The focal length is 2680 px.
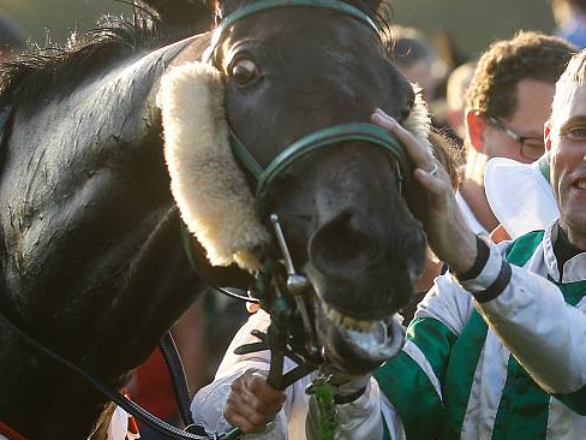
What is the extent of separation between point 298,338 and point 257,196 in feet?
0.96

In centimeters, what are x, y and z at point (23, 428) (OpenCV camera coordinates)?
(-58, 44, 573)

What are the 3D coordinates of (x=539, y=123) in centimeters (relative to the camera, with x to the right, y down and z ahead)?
(78, -30, 842)

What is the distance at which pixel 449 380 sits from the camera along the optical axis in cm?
580

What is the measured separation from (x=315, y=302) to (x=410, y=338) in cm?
132

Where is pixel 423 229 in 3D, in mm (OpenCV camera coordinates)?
(228, 16, 4689)

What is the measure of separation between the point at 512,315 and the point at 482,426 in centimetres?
82

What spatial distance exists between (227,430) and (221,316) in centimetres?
823

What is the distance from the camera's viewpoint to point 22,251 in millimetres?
5753

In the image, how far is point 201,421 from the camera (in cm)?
606

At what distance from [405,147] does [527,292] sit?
0.41 m

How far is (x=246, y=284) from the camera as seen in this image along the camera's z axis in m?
5.14

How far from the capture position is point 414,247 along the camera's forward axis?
443cm

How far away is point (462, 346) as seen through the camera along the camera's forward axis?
584cm

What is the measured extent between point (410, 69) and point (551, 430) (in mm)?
9944

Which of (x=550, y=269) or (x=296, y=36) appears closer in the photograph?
(x=296, y=36)

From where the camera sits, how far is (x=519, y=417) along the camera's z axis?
219 inches

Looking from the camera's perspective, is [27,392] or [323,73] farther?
[27,392]

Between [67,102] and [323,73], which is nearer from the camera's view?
[323,73]

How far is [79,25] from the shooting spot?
21.0 feet

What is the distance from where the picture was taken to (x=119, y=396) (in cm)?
569
